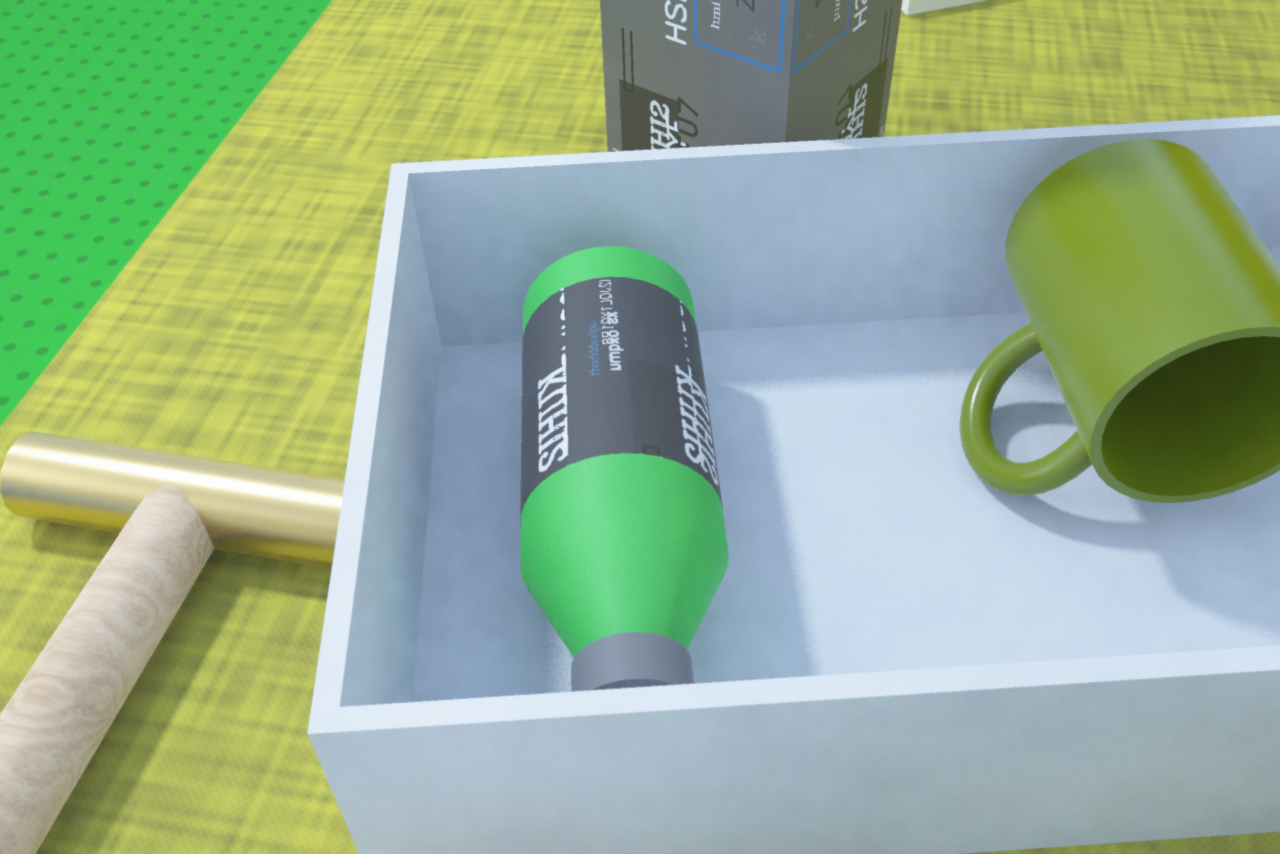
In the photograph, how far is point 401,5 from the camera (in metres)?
0.612

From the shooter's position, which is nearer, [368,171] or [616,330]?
[616,330]

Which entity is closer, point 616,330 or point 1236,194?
point 616,330

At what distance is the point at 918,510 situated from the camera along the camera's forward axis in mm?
368

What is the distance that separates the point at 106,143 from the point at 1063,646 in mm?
2140

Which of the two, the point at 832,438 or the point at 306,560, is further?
the point at 832,438

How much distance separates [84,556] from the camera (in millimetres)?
368

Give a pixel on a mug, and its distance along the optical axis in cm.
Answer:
(1127, 307), 31.8 cm

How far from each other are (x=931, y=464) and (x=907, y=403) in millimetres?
28

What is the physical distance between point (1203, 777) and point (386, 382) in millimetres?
219

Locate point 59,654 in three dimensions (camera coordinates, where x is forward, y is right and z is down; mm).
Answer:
(313, -150, 59)

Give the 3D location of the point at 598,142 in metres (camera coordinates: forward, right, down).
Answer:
(0.520, -0.018, -0.122)

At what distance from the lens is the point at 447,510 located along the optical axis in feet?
1.224

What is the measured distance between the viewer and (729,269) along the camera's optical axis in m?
0.409

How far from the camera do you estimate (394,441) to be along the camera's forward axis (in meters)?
0.323

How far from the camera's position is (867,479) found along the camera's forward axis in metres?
0.378

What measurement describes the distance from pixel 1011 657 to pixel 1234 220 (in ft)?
0.443

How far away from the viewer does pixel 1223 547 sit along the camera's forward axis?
0.356m
